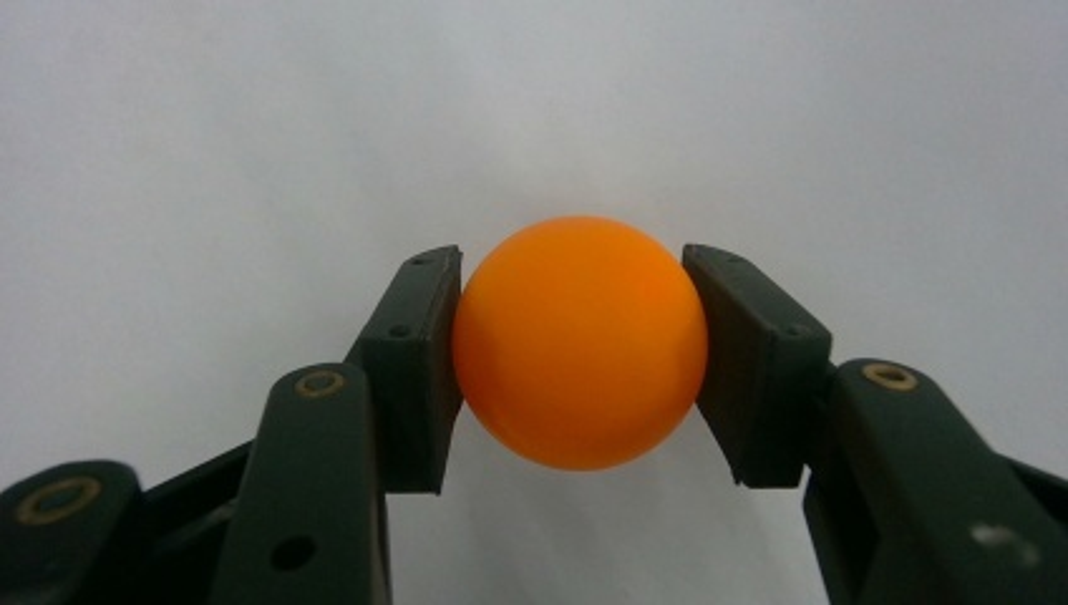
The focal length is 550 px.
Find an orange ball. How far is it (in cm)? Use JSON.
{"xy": [580, 334], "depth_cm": 8.6}
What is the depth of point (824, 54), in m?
0.125
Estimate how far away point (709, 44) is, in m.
0.127
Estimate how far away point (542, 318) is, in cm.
8.7
